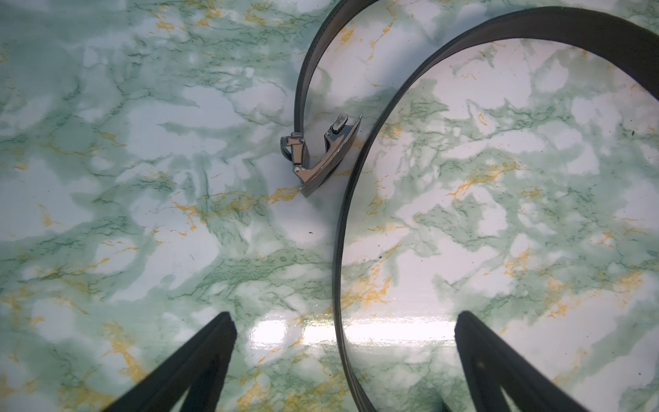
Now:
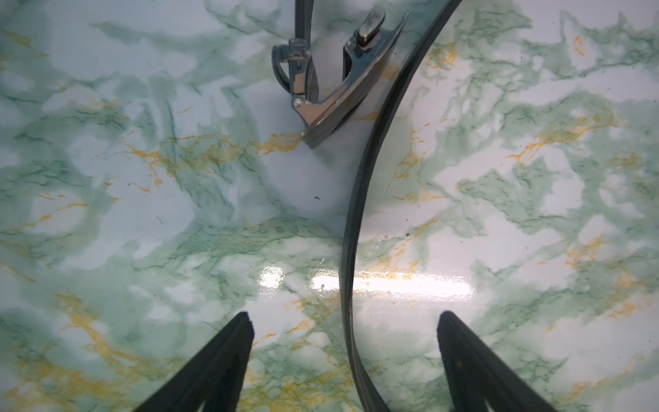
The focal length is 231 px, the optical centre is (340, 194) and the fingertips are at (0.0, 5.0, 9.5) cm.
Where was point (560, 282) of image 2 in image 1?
[504, 289]
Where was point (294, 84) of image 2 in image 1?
[294, 158]
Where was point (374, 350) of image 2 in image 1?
[362, 358]
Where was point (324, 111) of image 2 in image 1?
[314, 173]
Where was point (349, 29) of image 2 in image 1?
[328, 119]
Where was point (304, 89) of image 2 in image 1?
[301, 161]
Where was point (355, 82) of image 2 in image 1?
[333, 154]
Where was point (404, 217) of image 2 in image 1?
[376, 244]
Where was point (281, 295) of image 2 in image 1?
[284, 313]
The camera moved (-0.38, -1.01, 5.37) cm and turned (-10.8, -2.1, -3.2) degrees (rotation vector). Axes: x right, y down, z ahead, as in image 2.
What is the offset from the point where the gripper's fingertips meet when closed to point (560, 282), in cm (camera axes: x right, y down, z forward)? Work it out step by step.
Same point in image 1: (504, 289)
Lens distortion: small
With the camera's turn undone = (504, 289) rotated by (10.8, 2.1, 3.2) degrees = (502, 252)
Parallax in x = 502 - 560 = -58 px
Pixels from centre = 502 - 340 = 162 px
Depth = (focal length · move right - pixels from centre · move ahead) / parallax = (231 · (-0.38) - 162 · 5.37) / (-58) = (-87.78 - 869.94) / (-58) = -957.72 / (-58) = 16.5 cm
Right of the camera ≈ 15.8 cm
Down from the camera ≈ 6.0 cm
From the fingertips = (right, down, depth) - fingertips = (15.8, 6.0, 16.5) - (0.0, 5.0, 9.5) = (15.8, 1.0, 7.0) cm
Is that point where the fingertips would close? no
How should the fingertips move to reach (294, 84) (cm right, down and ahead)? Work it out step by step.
Same point in image 1: (294, 158)
Lens distortion: small, but non-square pixels can throw off triangulation
Depth ≈ 9.7 cm
Right of the camera ≈ -1.9 cm
Down from the camera ≈ -4.3 cm
From the fingertips = (right, down, depth) - fingertips = (-1.9, -4.3, 9.7) - (0.0, 5.0, 9.5) = (-1.9, -9.3, 0.2) cm
Is that point where the fingertips would close? no
